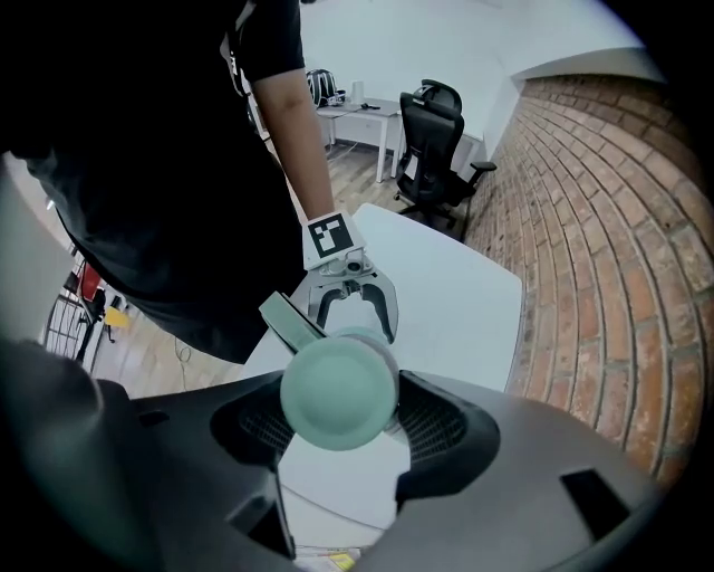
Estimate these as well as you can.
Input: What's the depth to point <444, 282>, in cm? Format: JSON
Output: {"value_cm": 42.2}
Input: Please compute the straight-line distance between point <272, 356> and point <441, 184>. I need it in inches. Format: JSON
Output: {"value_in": 51.1}
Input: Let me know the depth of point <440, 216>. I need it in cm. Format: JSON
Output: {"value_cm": 146.9}
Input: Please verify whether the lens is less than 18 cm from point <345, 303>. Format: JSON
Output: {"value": false}
